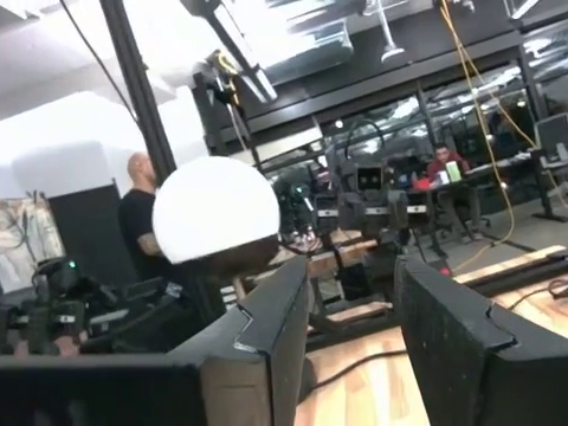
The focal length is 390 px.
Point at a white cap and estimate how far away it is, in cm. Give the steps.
Location: (214, 207)
Edge pixels: (153, 222), (269, 186)
Size in the image = sqrt((269 - 153)**2 + (222 - 186)**2) = 121 px
Physical size ~ 18.4 cm
Distance = focal length * physical size / size in the image = 390 * 18.4 / 121 = 59.3 cm
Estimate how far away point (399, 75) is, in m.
4.909
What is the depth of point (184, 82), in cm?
460.8
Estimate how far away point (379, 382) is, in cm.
55.9
